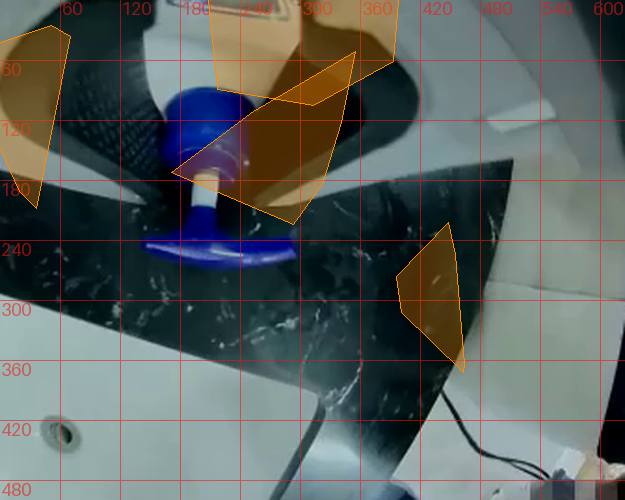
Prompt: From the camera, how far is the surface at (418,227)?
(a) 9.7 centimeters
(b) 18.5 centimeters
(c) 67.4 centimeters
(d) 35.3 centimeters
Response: b

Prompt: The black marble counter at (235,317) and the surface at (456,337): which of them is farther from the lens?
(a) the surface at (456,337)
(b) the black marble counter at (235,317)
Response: a

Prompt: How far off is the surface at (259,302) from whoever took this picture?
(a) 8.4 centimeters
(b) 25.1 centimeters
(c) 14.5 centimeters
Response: c

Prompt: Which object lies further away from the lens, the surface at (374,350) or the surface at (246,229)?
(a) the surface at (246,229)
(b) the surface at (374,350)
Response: b

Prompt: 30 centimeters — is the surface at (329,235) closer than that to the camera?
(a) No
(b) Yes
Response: b

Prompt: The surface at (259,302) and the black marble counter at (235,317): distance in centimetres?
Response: 1.5 centimeters

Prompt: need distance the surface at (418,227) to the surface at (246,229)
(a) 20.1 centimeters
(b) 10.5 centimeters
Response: b

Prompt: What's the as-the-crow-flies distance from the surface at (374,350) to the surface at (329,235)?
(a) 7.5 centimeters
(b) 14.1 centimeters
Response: a

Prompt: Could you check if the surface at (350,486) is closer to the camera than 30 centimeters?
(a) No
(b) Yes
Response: b

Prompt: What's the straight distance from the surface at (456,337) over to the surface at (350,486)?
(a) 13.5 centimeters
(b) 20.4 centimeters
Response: a

